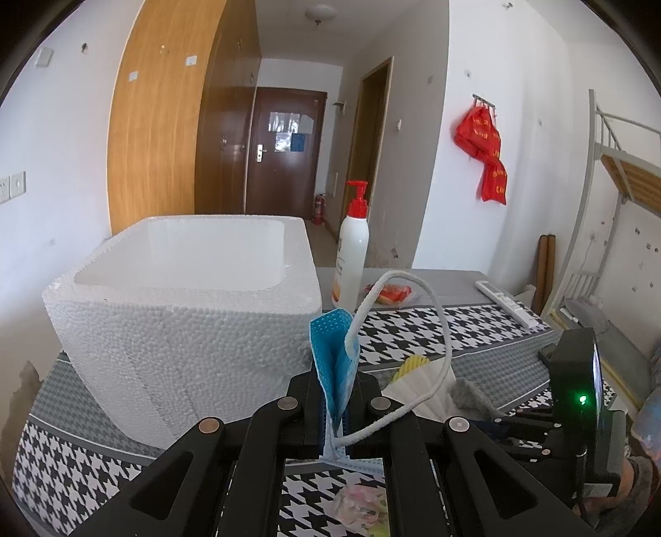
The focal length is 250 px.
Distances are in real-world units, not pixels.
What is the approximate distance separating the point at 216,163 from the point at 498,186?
1874 millimetres

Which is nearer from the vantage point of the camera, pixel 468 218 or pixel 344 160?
pixel 468 218

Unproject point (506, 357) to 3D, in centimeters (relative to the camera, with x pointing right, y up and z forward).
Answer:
(28.4, -11.6, 33.3)

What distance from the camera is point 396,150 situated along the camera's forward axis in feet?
5.274

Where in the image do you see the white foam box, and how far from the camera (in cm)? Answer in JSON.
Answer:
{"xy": [186, 297], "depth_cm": 10.4}

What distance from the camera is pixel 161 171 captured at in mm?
1011

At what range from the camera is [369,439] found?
68 millimetres

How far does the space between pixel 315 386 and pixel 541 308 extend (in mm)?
2652

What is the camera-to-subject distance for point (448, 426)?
0.066 metres

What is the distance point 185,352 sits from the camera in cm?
10.7

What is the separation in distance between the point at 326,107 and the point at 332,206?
1.593 meters

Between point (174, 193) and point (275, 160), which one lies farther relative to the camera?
point (275, 160)

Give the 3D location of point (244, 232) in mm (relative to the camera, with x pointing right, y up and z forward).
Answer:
(-87, 54, 239)

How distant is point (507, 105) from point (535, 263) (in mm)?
1441

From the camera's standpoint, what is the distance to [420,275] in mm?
571

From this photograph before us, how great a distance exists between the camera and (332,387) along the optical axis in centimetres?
8.4

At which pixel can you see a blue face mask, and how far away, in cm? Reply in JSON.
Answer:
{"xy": [332, 351], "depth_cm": 9.6}

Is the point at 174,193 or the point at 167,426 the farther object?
the point at 174,193

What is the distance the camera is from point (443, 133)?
112.9 centimetres
